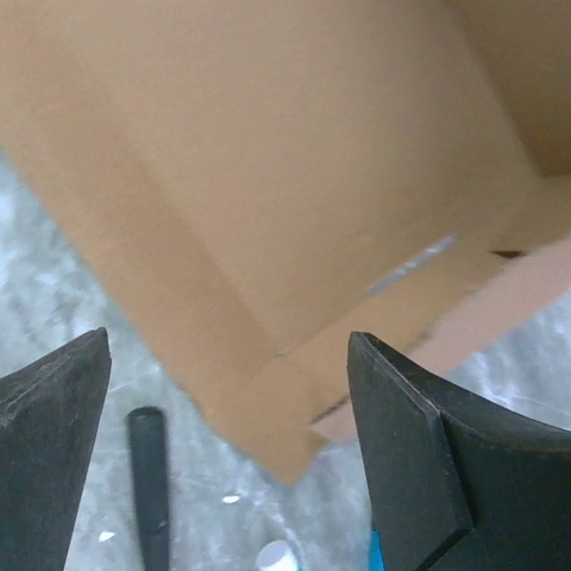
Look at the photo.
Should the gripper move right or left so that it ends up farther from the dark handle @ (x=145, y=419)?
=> Right.
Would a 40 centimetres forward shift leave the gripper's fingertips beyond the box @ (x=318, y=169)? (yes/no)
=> Yes.
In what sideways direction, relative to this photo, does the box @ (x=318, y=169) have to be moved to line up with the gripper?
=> Left.
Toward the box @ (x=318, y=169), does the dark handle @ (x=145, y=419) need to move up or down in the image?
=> Up.
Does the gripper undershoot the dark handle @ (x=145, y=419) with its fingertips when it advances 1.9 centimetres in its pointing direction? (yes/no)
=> Yes.
